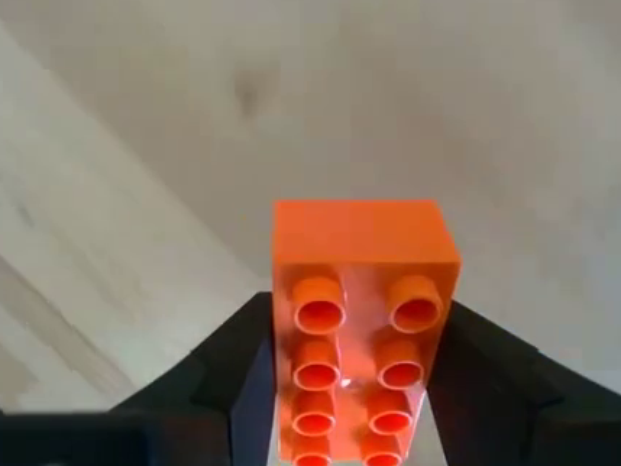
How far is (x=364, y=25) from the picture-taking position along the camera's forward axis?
0.16m

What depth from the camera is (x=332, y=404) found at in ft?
0.31

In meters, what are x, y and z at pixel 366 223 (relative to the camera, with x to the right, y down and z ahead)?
(0.010, -0.002, 0.087)

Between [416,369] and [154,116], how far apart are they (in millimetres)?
145

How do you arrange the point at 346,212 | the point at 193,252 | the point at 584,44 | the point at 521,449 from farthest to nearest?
1. the point at 193,252
2. the point at 584,44
3. the point at 346,212
4. the point at 521,449

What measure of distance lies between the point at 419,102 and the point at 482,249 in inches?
2.31

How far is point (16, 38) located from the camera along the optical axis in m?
0.19

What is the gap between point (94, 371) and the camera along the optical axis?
239 mm

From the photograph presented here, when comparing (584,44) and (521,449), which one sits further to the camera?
(584,44)

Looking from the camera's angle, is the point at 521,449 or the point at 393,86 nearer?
the point at 521,449

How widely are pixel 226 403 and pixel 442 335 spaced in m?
0.04

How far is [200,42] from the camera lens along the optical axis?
0.564 feet

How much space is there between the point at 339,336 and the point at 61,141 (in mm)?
168

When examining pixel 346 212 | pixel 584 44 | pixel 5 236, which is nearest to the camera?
pixel 346 212

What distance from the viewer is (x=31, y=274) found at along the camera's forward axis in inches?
8.92

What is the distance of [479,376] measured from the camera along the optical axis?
7.3 cm

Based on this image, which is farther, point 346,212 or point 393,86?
point 393,86

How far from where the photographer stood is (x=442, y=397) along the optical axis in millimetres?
88

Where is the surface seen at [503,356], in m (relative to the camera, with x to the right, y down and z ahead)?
(0.030, 0.019, 0.073)

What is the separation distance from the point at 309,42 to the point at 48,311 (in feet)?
0.59

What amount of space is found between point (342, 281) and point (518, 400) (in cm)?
3.1

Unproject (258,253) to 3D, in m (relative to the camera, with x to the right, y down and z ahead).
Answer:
(-0.022, 0.009, 0.195)

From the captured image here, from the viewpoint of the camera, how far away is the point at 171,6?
0.17m
